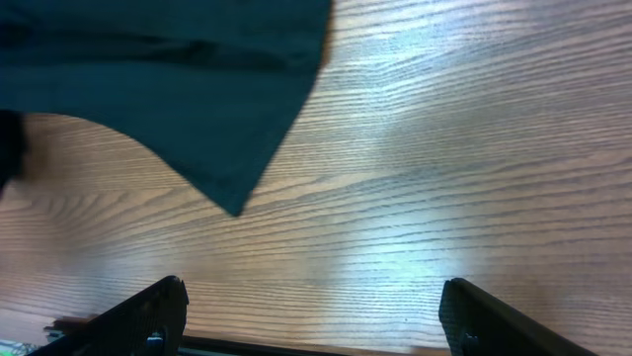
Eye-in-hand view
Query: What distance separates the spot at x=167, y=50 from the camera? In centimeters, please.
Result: Approximately 32 cm.
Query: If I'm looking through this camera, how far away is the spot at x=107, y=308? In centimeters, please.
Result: Approximately 47 cm.
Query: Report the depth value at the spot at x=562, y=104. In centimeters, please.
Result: Approximately 23 cm.
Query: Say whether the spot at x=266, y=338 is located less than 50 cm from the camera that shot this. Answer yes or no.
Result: Yes.
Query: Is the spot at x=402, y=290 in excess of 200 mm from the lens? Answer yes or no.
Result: Yes.
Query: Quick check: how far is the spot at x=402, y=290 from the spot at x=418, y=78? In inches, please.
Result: Approximately 8 in.
